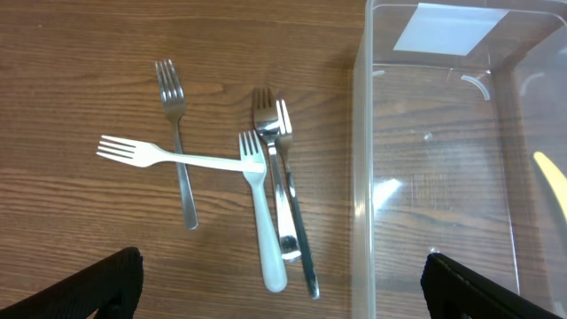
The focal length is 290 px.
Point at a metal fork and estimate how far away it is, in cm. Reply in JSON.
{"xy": [267, 120], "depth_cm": 30.8}
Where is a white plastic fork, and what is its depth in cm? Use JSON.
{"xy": [136, 153], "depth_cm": 30.5}
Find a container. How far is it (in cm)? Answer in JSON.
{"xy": [459, 83], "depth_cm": 33.0}
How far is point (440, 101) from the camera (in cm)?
32.4
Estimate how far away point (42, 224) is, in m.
0.29
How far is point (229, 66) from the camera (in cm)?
33.5
